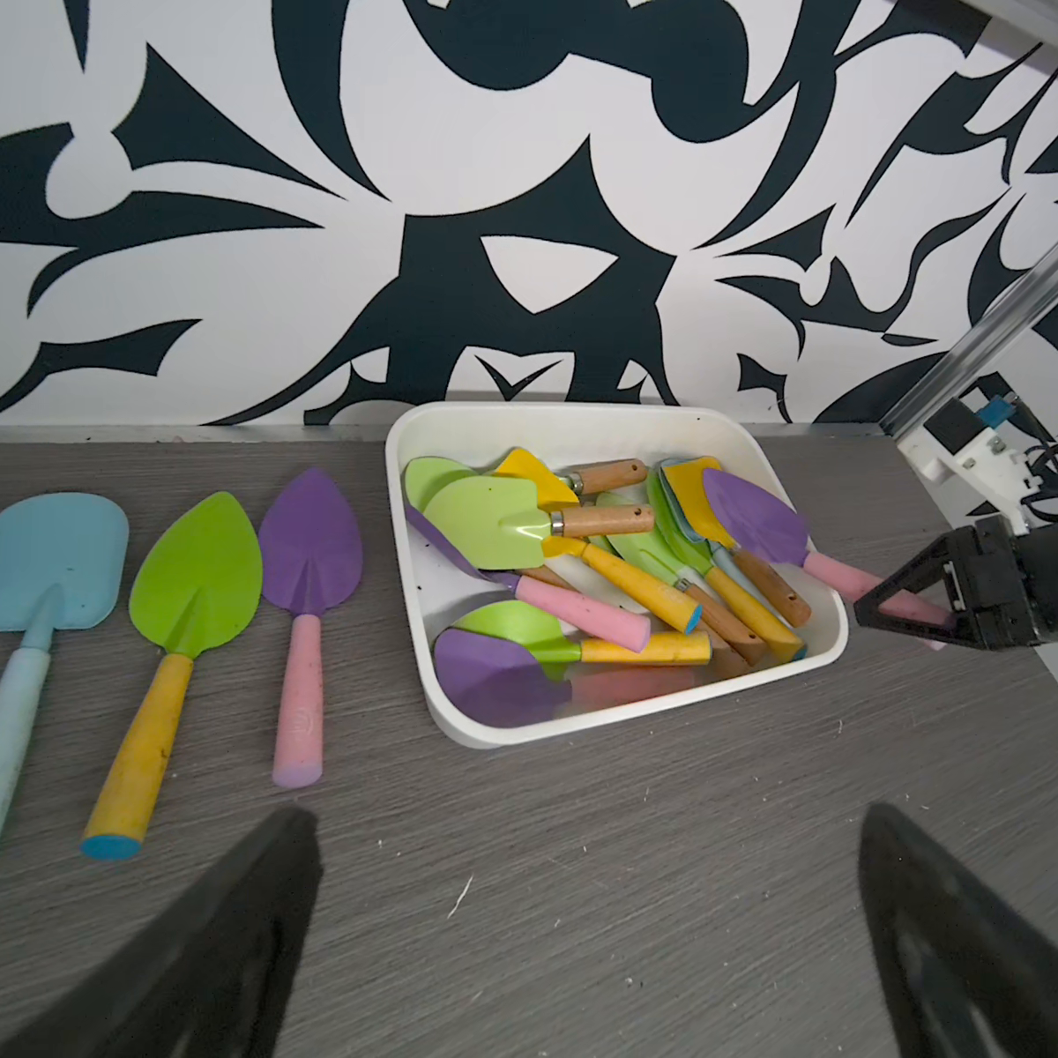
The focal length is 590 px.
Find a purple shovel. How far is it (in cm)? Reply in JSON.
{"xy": [307, 534], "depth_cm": 43.2}
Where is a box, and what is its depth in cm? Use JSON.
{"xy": [571, 435], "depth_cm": 53.0}
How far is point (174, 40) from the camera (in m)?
0.30
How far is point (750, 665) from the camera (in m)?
0.49
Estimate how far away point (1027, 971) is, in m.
0.06
